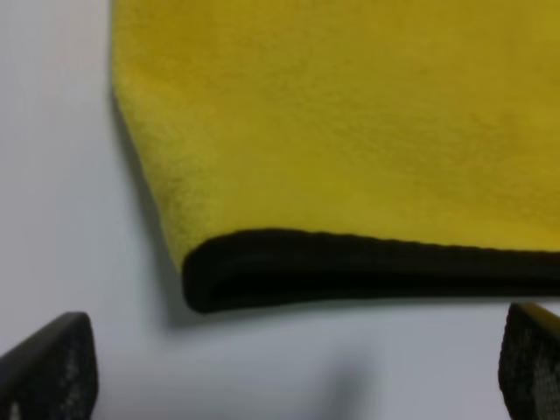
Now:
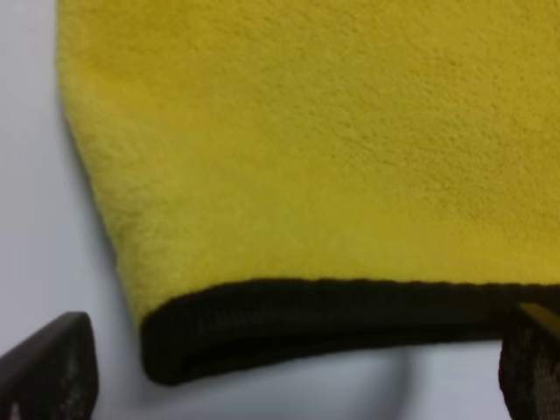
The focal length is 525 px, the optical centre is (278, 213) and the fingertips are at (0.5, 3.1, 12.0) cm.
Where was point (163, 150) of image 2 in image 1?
[197, 133]
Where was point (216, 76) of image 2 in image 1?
[234, 79]
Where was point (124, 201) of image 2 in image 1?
[169, 171]
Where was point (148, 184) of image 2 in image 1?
[187, 157]
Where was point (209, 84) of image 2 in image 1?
[229, 85]
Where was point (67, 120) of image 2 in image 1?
[120, 111]
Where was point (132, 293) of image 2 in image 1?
[176, 238]
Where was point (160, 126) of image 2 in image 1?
[192, 117]
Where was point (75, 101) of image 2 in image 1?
[128, 96]
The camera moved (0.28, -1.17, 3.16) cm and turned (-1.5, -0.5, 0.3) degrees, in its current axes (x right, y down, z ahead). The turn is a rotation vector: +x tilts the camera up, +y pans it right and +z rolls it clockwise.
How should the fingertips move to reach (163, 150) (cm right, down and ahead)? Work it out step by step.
Same point in image 1: (197, 133)
Lens distortion: small
Corrected for the turn = (197, 133) rotated by (1.5, 0.5, -0.3) degrees = (201, 119)
Parallax in x = 201 − 163 = 38 px
Pixels from centre = 201 − 278 = -77 px
Depth = (focal length × move right − pixels from centre × move ahead) ÷ parallax = (525 × 0.28 − (-77) × 3.16) ÷ 38 = (147 − (-243.32)) ÷ 38 = 390.32 ÷ 38 = 10.3 cm
Right of the camera = (x − centre x) × depth ÷ focal length = (163 − 278) × 10.3 ÷ 525 = -2.3 cm
Down from the camera = (y − centre y) × depth ÷ focal length = (150 − 213) × 10.3 ÷ 525 = -1.2 cm
Offset = (right, down, depth) − fingertips = (-2.3, -1.2, 10.3) − (0.5, 3.1, 12.0) = (-2.8, -4.3, -1.7) cm
Between the fingers? no
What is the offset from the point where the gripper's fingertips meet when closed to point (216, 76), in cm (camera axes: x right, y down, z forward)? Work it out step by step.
Same point in image 1: (234, 79)
Lens distortion: small
Corrected for the turn = (234, 79) rotated by (1.5, 0.5, -0.3) degrees = (238, 65)
Parallax in x = 238 − 216 = 22 px
Pixels from centre = 238 − 278 = -40 px
Depth = (focal length × move right − pixels from centre × move ahead) ÷ parallax = (525 × 0.28 − (-40) × 3.16) ÷ 22 = (147 − (-126.4)) ÷ 22 = 273.4 ÷ 22 = 12.4 cm
Right of the camera = (x − centre x) × depth ÷ focal length = (216 − 278) × 12.4 ÷ 525 = -1.5 cm
Down from the camera = (y − centre y) × depth ÷ focal length = (76 − 213) × 12.4 ÷ 525 = -3.2 cm
Offset = (right, down, depth) − fingertips = (-1.5, -3.2, 12.4) − (0.5, 3.1, 12.0) = (-2.0, -6.3, 0.4) cm
Between the fingers? no
